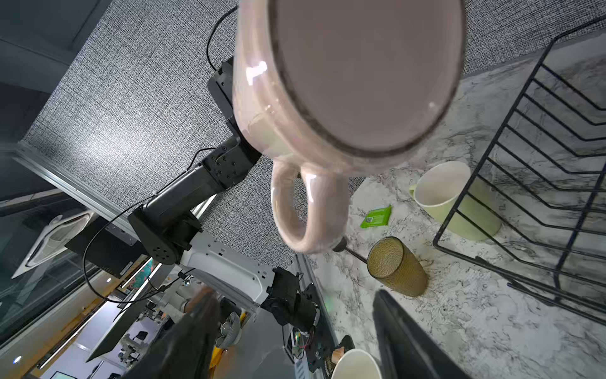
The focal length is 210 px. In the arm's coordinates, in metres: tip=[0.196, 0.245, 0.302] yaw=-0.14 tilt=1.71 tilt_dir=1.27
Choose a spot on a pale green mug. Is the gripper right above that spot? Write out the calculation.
Pale green mug: pixel (436, 190)
Going straight down, the gripper lands: below the picture
Error right in the picture ≈ 0.141 m
Error up in the picture ≈ 0.263 m
Picture right, in the arm's axes = (cos(yaw), sin(yaw)) = (cos(-0.14), sin(-0.14)) = (0.990, -0.140)
Picture up, in the arm's axes = (-sin(yaw), cos(yaw)) = (0.140, 0.990)
Move = error right · picture right + error up · picture up = 0.141 · (0.990, -0.140) + 0.263 · (0.140, 0.990) = (0.176, 0.241) m
Goal = tip + move = (0.196, 0.245) + (0.176, 0.241) = (0.372, 0.486) m
Length of the move = √(0.176² + 0.241²) = 0.298 m
Lined up (within 0.02 m)? 0.298 ≥ 0.02, so no
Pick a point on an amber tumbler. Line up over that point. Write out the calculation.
Amber tumbler: pixel (394, 266)
Going straight down, the gripper lands: below the picture
Error right in the picture ≈ 0.009 m
Error up in the picture ≈ 0.205 m
Picture right, in the arm's axes = (cos(yaw), sin(yaw)) = (cos(-0.14), sin(-0.14)) = (0.990, -0.140)
Picture up, in the arm's axes = (-sin(yaw), cos(yaw)) = (0.140, 0.990)
Move = error right · picture right + error up · picture up = 0.009 · (0.990, -0.140) + 0.205 · (0.140, 0.990) = (0.038, 0.202) m
Goal = tip + move = (0.196, 0.245) + (0.038, 0.202) = (0.234, 0.447) m
Length of the move = √(0.038² + 0.202²) = 0.206 m
Lined up before moving (within 0.02 m)? 0.206 ≥ 0.02, so no
